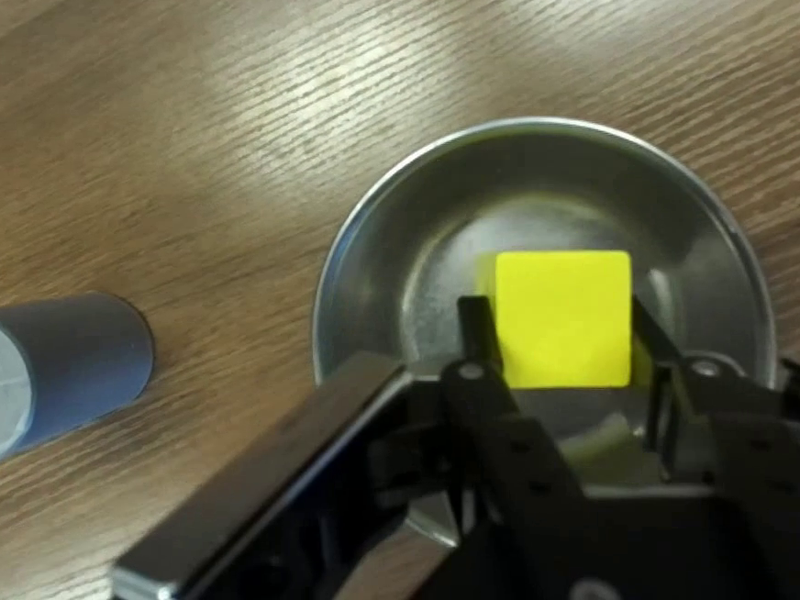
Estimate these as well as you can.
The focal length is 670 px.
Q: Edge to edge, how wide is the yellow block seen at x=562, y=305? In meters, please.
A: 0.032m
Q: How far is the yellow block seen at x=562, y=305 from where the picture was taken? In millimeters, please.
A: 157mm
